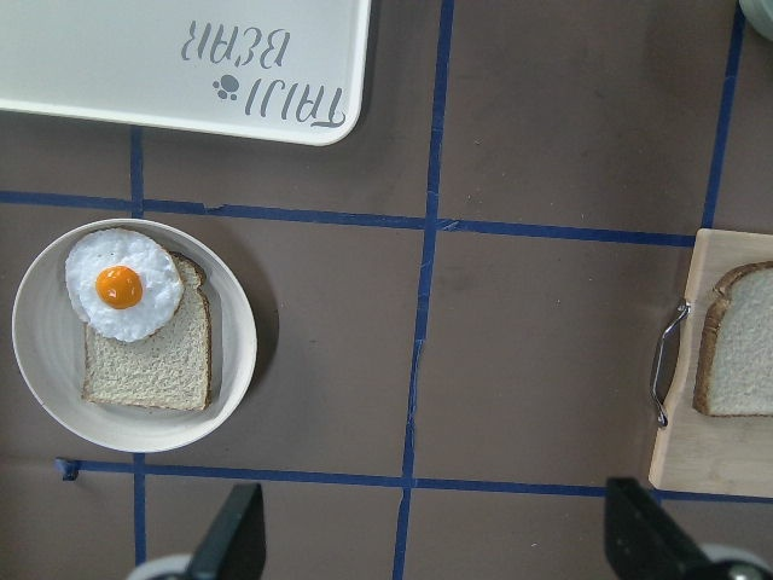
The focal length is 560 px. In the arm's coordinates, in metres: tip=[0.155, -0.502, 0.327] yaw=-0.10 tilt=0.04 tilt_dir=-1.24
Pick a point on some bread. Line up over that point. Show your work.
Bread: pixel (733, 380)
Going straight down, the gripper lands at: (397, 306)
Offset right in the image ≈ 0.288 m
Offset up in the image ≈ -0.066 m
Image right, in the arm's axes = (cos(yaw), sin(yaw)) = (cos(-0.10), sin(-0.10)) = (0.995, -0.100)
Image up, in the arm's axes = (-sin(yaw), cos(yaw)) = (0.100, 0.995)
Move = offset right × image right + offset up × image up = 0.288 × (0.995, -0.100) + (-0.066) × (0.100, 0.995) = (0.280, -0.094) m
Goal = tip + move = (0.155, -0.502) + (0.280, -0.094) = (0.435, -0.596) m
Length of the move = √(0.280² + (-0.094)²) = 0.295 m
Lined up before the move (within 0.02 m)? 0.295 ≥ 0.02, so no
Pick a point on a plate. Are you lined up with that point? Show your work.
Plate: pixel (50, 347)
Going straight down, the gripper lands at: (397, 306)
Offset right in the image ≈ -0.297 m
Offset up in the image ≈ -0.029 m
Image right, in the arm's axes = (cos(yaw), sin(yaw)) = (cos(-0.10), sin(-0.10)) = (0.995, -0.100)
Image up, in the arm's axes = (-sin(yaw), cos(yaw)) = (0.100, 0.995)
Move = offset right × image right + offset up × image up = -0.297 × (0.995, -0.100) + (-0.029) × (0.100, 0.995) = (-0.298, 0.001) m
Goal = tip + move = (0.155, -0.502) + (-0.298, 0.001) = (-0.143, -0.501) m
Length of the move = √((-0.298)² + 0.001²) = 0.298 m
Lined up (within 0.02 m)? 0.298 ≥ 0.02, so no
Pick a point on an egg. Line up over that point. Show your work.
Egg: pixel (125, 284)
Going straight down, the gripper lands at: (397, 306)
Offset right in the image ≈ -0.216 m
Offset up in the image ≈ 0.028 m
Image right, in the arm's axes = (cos(yaw), sin(yaw)) = (cos(-0.10), sin(-0.10)) = (0.995, -0.100)
Image up, in the arm's axes = (-sin(yaw), cos(yaw)) = (0.100, 0.995)
Move = offset right × image right + offset up × image up = -0.216 × (0.995, -0.100) + 0.028 × (0.100, 0.995) = (-0.212, 0.049) m
Goal = tip + move = (0.155, -0.502) + (-0.212, 0.049) = (-0.057, -0.453) m
Length of the move = √((-0.212)² + 0.049²) = 0.218 m
Lined up before the move (within 0.02 m)? 0.218 ≥ 0.02, so no
